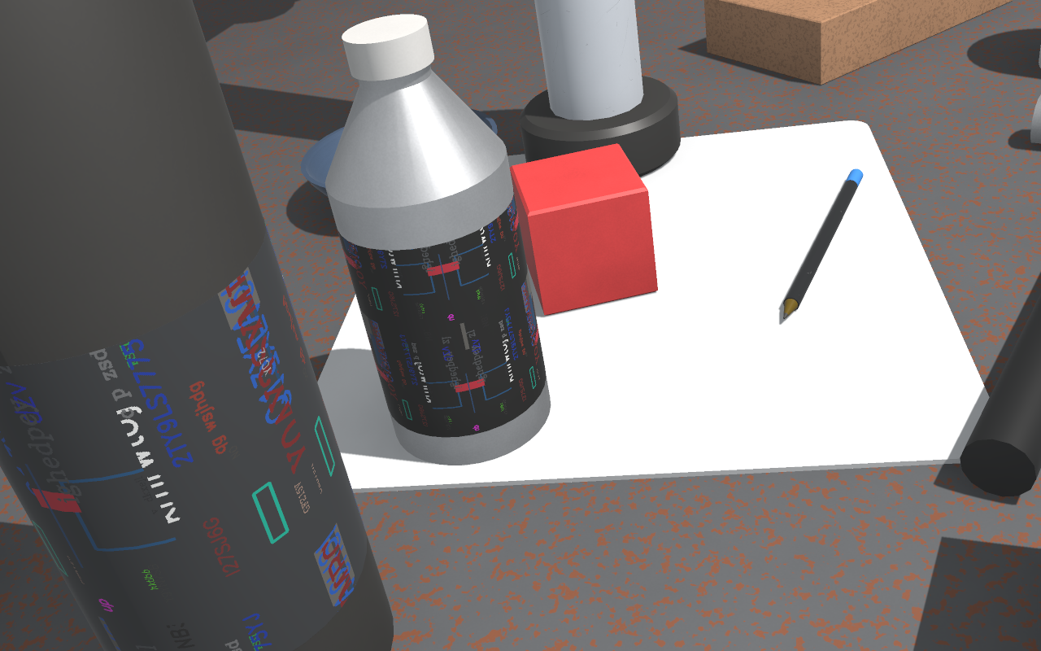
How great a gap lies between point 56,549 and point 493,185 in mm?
184

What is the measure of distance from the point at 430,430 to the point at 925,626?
0.193 m

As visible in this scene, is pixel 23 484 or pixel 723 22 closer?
pixel 23 484

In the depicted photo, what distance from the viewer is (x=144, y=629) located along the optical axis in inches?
11.35

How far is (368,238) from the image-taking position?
371 millimetres

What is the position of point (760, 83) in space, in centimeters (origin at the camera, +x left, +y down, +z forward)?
(-16.5, -16.7, 71.5)

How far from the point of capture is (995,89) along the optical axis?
25.52 inches

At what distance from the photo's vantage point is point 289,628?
0.302 metres

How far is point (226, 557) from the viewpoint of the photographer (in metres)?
0.280

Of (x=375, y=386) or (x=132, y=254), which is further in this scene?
(x=375, y=386)

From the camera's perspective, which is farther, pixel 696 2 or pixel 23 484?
pixel 696 2

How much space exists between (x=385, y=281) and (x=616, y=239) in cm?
14.7

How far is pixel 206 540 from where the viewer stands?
274mm

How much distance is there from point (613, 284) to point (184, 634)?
275 millimetres

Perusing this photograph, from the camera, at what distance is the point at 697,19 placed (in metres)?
0.848

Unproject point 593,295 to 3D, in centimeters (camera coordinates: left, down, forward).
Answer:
(-3.5, -1.4, 50.3)

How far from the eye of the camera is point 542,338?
49.1cm

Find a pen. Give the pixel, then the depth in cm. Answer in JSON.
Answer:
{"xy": [821, 243], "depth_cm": 50.9}
